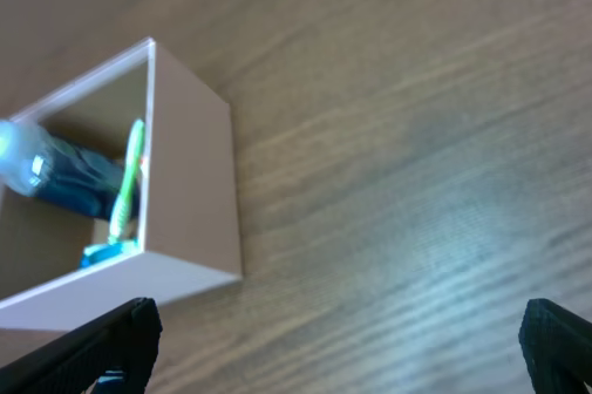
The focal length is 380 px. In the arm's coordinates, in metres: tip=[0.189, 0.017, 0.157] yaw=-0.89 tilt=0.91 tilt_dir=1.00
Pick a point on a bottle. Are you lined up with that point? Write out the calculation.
Bottle: at (52, 170)
Spot straight below the gripper: (434, 338)
Error right in the picture ≈ -0.291 m
Error up in the picture ≈ 0.129 m
Picture right, in the arm's axes = (cos(yaw), sin(yaw)) = (cos(-0.89), sin(-0.89)) = (0.629, -0.777)
Picture up, in the arm's axes = (-sin(yaw), cos(yaw)) = (0.777, 0.629)
Move = error right × picture right + error up × picture up = -0.291 × (0.629, -0.777) + 0.129 × (0.777, 0.629) = (-0.083, 0.307) m
Goal = tip + move = (0.189, 0.017) + (-0.083, 0.307) = (0.106, 0.324) m
Distance to move = √((-0.083)² + 0.307²) = 0.318 m
Lined up (within 0.02 m)? 0.318 ≥ 0.02, so no
